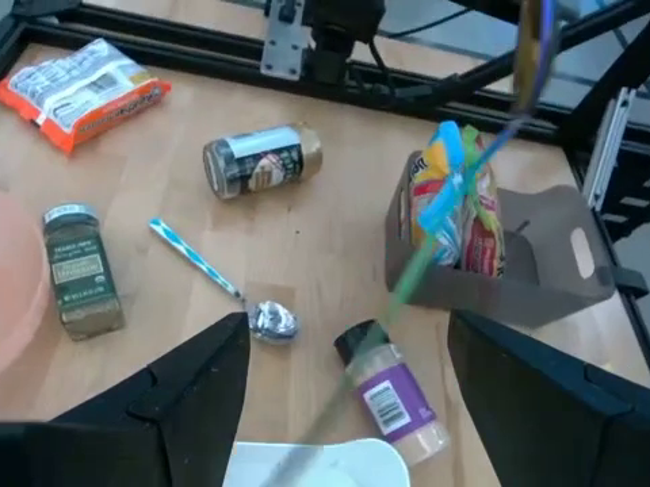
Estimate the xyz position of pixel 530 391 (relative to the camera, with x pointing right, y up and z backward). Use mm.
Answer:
(35, -25, -75)

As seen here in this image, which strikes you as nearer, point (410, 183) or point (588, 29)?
point (410, 183)

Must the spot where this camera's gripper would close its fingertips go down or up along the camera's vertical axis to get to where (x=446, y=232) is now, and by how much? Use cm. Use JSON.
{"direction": "up", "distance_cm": 2.9}

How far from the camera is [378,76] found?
607 mm

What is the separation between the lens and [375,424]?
0.342 metres

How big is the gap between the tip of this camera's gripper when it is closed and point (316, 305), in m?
0.304

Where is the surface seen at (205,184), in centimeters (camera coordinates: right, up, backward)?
(-12.7, 6.2, -45.8)

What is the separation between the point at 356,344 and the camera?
1.169 ft

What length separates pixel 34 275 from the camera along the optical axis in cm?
32.3

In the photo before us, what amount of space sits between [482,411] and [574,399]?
2.9cm

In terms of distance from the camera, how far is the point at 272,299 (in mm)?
403

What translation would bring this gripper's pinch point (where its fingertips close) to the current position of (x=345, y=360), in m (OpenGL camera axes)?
(0.012, -0.076, -0.252)

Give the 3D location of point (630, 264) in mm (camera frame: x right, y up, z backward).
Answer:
(1213, -84, -1784)

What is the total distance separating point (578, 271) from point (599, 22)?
282 millimetres

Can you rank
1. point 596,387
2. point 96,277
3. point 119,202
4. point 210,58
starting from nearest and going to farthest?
point 596,387
point 96,277
point 119,202
point 210,58

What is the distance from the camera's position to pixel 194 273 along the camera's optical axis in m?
0.399

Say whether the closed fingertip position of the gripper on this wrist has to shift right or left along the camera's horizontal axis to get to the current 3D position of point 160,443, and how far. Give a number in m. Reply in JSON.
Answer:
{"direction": "left", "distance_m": 0.027}

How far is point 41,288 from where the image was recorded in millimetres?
299

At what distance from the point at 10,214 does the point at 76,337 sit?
10.9cm

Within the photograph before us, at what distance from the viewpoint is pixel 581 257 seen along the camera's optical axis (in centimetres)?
44.2

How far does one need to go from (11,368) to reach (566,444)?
0.379m

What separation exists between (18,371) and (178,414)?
0.341m

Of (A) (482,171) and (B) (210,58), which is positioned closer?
(A) (482,171)

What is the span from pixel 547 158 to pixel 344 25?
0.337 meters

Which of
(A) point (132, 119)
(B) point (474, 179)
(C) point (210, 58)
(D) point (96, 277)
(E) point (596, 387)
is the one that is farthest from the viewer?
(C) point (210, 58)

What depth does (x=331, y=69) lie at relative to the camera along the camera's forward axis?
56.0 cm

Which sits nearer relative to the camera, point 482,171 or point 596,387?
point 596,387
